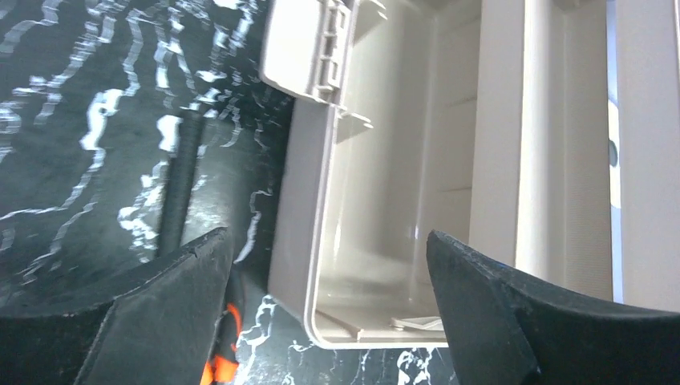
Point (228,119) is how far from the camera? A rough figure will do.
I'd estimate 12 inches.
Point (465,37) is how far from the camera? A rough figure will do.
I'd estimate 17 inches.
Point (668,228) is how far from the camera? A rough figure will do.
I'd estimate 11 inches.
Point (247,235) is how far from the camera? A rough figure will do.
I'd estimate 12 inches.
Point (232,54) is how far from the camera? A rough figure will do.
I'd estimate 13 inches.
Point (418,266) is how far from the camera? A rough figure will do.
I'd estimate 17 inches.
